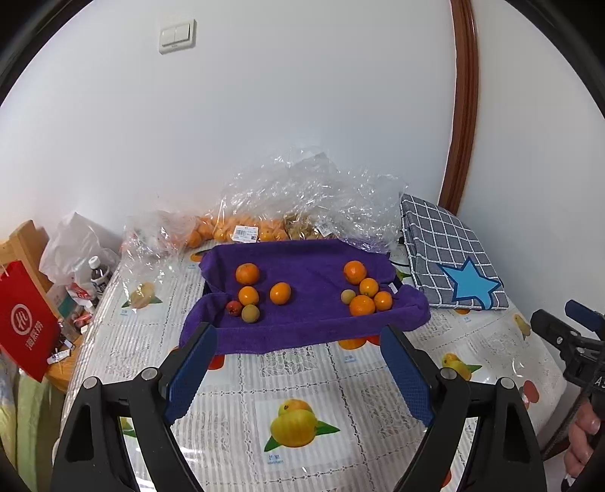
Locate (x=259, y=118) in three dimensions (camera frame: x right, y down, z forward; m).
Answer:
(-0.093, -0.337, 0.462)

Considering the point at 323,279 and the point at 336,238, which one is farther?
the point at 336,238

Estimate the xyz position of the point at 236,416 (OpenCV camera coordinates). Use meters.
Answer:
(-0.073, 0.180, 0.224)

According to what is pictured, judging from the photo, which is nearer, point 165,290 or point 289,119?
point 165,290

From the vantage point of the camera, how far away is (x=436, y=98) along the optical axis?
0.469 metres

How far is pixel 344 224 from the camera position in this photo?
1.604ft

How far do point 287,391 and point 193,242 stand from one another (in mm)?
377

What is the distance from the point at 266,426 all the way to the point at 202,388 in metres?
0.096

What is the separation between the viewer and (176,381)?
0.067 m

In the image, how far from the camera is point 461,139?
20.20 inches

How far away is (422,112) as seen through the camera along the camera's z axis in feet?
1.629

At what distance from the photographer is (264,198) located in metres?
0.523

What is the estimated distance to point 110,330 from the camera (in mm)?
292

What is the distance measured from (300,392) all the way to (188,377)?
0.720ft

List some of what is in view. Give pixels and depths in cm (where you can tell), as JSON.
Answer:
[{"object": "red bag", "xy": [27, 322]}, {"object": "purple towel", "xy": [310, 329], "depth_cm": 30.0}, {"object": "blue star", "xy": [469, 284], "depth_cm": 38.7}, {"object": "small red fruit", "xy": [233, 309], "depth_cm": 33.4}]

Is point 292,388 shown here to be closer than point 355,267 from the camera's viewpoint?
Yes

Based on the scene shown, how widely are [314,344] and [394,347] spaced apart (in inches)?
9.03

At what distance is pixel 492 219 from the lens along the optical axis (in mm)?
497
